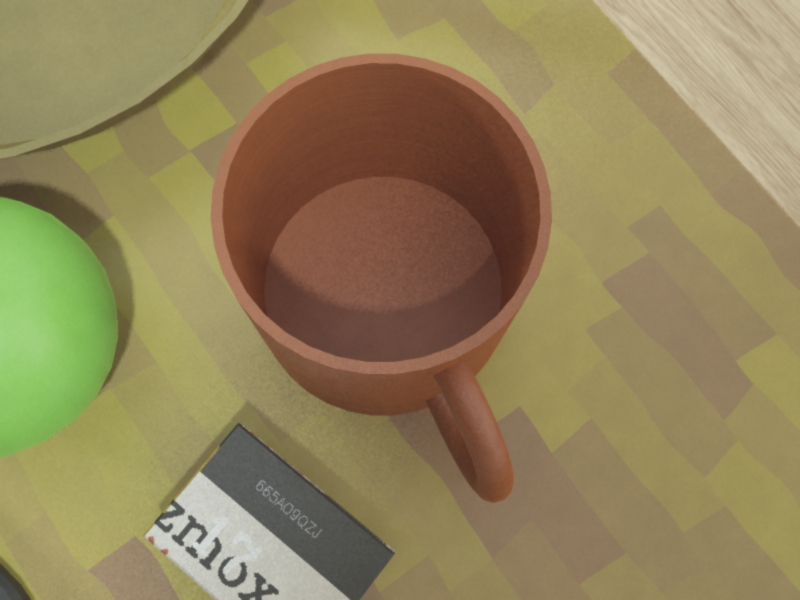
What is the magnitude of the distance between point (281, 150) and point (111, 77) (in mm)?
101

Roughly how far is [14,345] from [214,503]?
0.238ft

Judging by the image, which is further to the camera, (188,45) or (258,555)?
(188,45)

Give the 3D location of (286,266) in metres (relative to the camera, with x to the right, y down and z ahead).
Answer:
(-0.040, -0.012, 0.301)

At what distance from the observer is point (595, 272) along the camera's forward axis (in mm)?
307

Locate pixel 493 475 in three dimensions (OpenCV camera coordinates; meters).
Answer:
(0.024, 0.046, 0.224)

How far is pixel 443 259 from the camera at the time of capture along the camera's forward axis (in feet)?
0.994

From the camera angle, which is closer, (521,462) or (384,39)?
(521,462)

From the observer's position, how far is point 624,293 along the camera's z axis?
1.001 feet

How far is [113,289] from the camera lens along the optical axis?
303 mm

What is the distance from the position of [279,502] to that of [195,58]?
0.465ft

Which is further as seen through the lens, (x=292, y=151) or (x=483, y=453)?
(x=292, y=151)

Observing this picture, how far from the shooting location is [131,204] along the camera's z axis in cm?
31.1

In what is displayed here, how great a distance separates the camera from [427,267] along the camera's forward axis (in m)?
0.302

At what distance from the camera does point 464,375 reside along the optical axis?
223 millimetres

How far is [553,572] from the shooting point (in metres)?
0.281

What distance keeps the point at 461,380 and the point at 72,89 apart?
0.193 metres

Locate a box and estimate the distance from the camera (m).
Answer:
[265,530], 0.254 m
